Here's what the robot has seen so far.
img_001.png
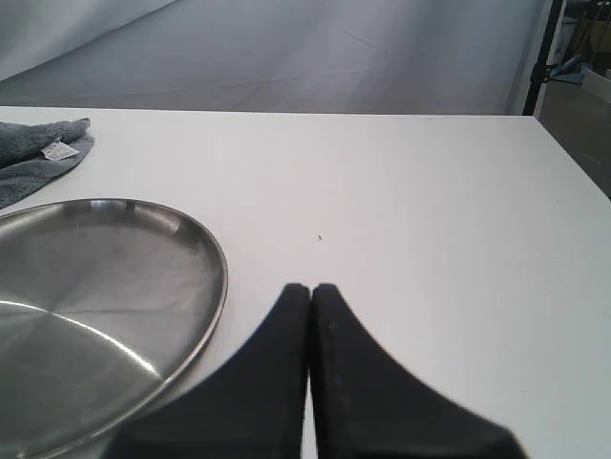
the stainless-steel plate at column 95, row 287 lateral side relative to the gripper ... left
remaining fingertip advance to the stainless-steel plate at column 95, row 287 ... 22.6 cm
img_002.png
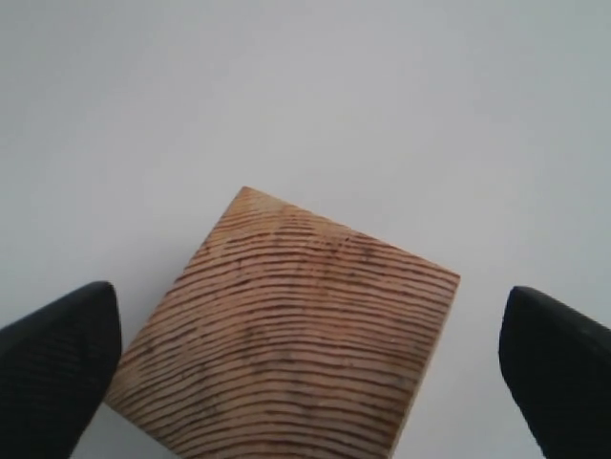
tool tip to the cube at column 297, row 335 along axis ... 1.2 cm
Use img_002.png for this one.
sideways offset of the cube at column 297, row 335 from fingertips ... 0.4 cm left
